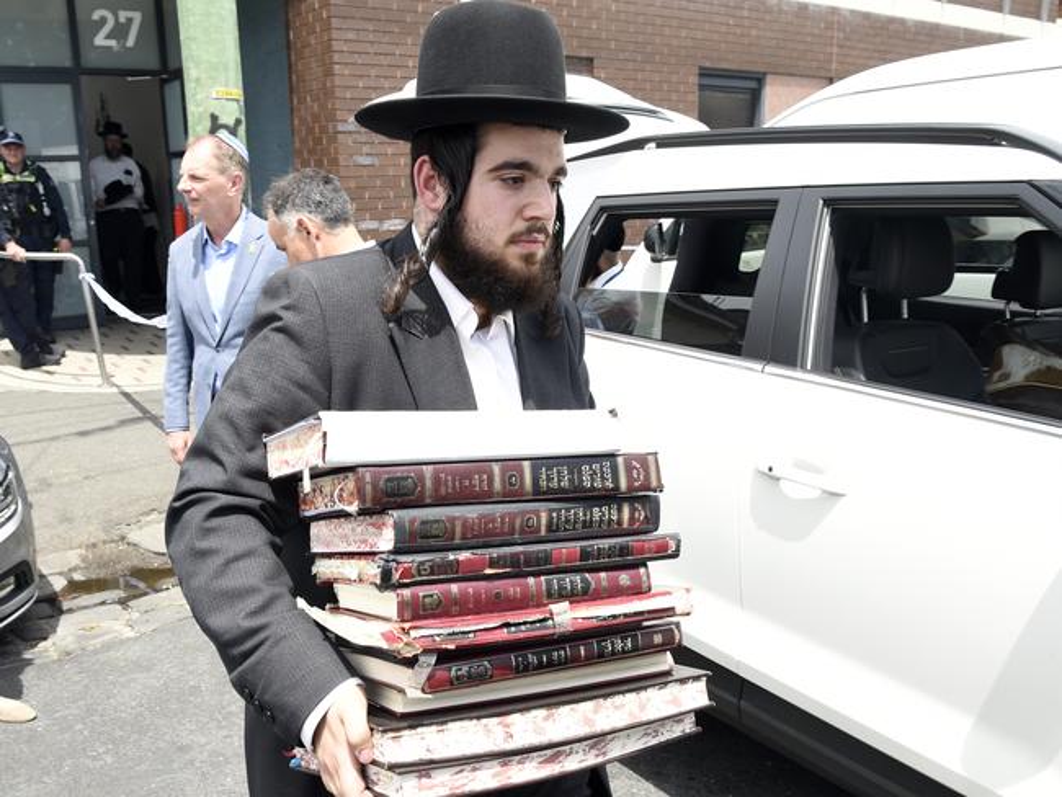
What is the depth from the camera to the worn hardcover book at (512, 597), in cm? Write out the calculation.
Edge pixels: (339, 605), (651, 587)
Physical size across the line of sight ≈ 37.2 cm
Apparent size = sqrt((651 - 339)^2 + (605 - 587)^2) = 313 px
Focal length ≈ 1030 px
Distance from the camera = focal length * physical size / apparent size = 1030 * 37.2 / 313 = 122.4 cm
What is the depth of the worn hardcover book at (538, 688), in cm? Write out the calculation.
Edge pixels: (367, 698), (670, 672)
Physical size across the line of sight ≈ 37.0 cm
Apparent size = sqrt((670 - 367)^2 + (698 - 672)^2) = 304 px
Distance from the camera = focal length * physical size / apparent size = 1030 * 37.0 / 304 = 125.4 cm
